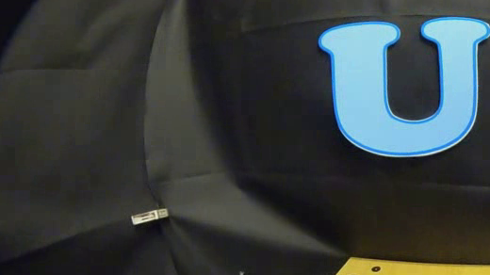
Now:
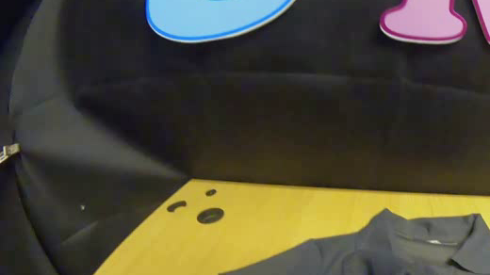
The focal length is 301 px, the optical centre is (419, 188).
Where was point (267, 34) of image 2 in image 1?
[445, 154]
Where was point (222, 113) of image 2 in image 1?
[402, 209]
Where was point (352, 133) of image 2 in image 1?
out of view
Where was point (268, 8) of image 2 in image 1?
[450, 136]
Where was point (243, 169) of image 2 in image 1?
[410, 250]
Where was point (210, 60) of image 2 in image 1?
[396, 170]
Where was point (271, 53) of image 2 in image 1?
[450, 169]
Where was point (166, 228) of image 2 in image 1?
out of view
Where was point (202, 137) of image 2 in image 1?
[378, 224]
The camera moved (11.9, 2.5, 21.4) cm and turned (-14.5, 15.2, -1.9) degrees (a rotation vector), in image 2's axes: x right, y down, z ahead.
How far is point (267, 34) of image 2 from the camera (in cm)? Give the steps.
In image 1: (445, 154)
Lens distortion: too large to triangulate
Depth ≈ 33.0 cm
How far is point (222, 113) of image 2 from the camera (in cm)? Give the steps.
In image 1: (402, 209)
Lens distortion: too large to triangulate
Depth ≈ 41.3 cm
